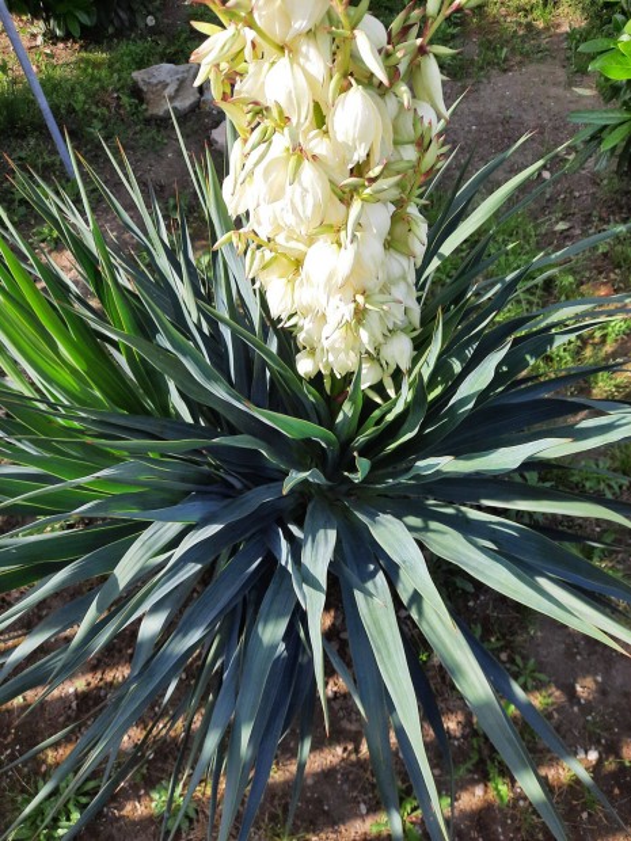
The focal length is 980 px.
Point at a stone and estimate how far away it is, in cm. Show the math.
Position in the image: (168, 88)
Edge pixels: (136, 83), (198, 94)
Apparent span = sqrt((198 - 136)^2 + (94 - 83)^2) = 63 px
Actual span ≈ 18.7 cm
Depth = focal length * actual span / apparent span = 980 * 18.7 / 63 = 290.9 cm
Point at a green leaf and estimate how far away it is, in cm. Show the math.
Position in the image: (318, 582)
Edge pixels: (315, 498), (326, 726)
Apparent span = sqrt((326 - 315)^2 + (726 - 498)^2) = 228 px
Actual span ≈ 31.4 cm
Depth = focal length * actual span / apparent span = 980 * 31.4 / 228 = 135.0 cm
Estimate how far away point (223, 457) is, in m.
1.508
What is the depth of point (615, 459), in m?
1.977
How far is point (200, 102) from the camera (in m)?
2.953
